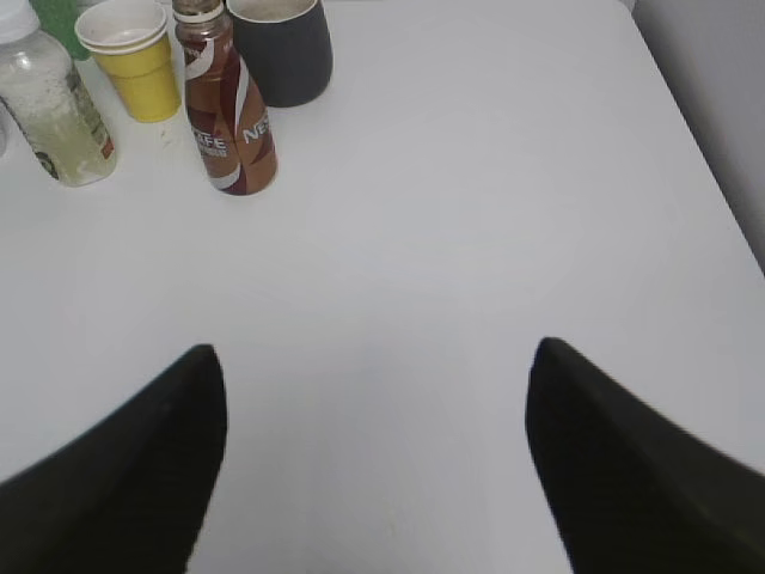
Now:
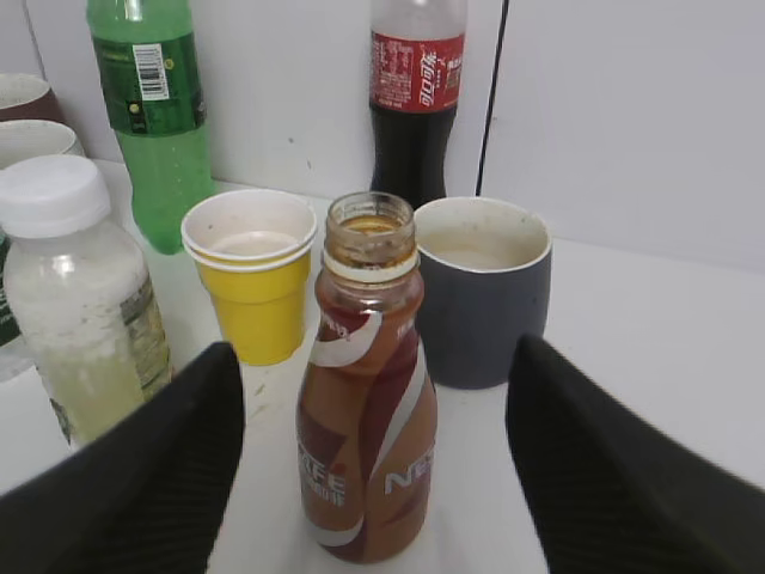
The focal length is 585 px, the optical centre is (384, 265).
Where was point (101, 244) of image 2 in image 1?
[40, 42]
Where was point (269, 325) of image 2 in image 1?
[155, 91]
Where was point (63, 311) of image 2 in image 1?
[34, 86]
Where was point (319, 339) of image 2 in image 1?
[186, 63]
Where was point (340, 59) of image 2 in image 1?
out of view
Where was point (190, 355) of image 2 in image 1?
[108, 126]
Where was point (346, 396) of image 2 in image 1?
[209, 90]
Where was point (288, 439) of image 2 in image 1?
[190, 154]
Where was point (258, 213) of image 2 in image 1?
[122, 16]
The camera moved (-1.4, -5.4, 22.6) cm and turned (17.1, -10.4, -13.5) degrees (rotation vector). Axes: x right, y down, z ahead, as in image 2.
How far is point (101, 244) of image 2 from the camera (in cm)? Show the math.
In image 1: (40, 42)
Lens distortion: small
Without the rotation = (40, 42) rotated by (-17.1, 10.4, 13.5) degrees = (222, 184)
Shift in x = 222 - 101 = 121 px
Pixels from centre = 222 - 384 = -162 px
Depth = (focal length · move right - pixels from centre · move ahead) / shift = (585 · (-1.4) - (-162) · 22.6) / 121 = (-819 - (-3661.2)) / 121 = 2842.2 / 121 = 23.5 cm
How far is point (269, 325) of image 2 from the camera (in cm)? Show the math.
In image 1: (155, 91)
Lens distortion: small
Without the rotation = (155, 91) rotated by (-17.1, 10.4, 13.5) degrees = (301, 241)
Shift in y = 241 - 325 = -84 px
Pixels from centre = 241 - 265 = -24 px
Depth = (focal length · move down - pixels from centre · move ahead) / shift = (585 · (-5.4) - (-24) · 22.6) / (-84) = (-3159 - (-542.4)) / (-84) = -2616.6 / (-84) = 31.1 cm
